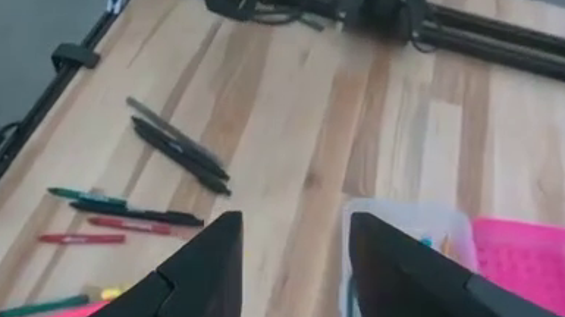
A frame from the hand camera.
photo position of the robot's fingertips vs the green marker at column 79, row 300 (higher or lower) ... higher
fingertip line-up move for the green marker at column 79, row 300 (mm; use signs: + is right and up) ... [-175, -239]
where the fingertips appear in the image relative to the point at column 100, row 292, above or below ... above
